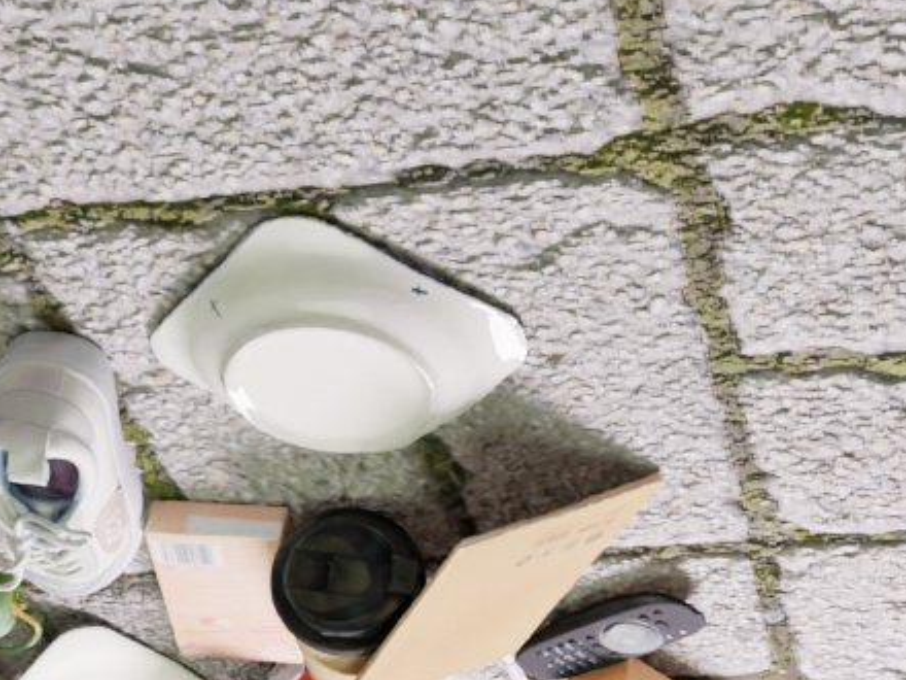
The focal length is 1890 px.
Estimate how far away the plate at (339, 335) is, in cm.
97.2
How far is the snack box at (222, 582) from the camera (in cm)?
119.3
